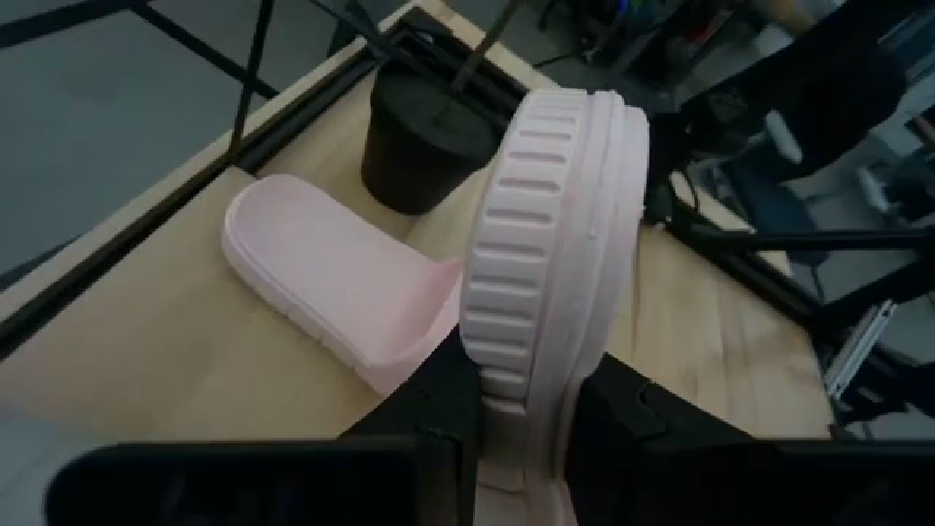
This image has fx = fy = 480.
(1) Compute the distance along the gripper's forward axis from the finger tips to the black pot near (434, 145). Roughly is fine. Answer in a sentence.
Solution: Along the tool axis, the black pot near (434, 145) sits beyond the tool tip by 0.28 m.
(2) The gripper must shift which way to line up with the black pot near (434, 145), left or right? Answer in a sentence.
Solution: To bring the tool in line with the black pot near (434, 145), nudge it left.
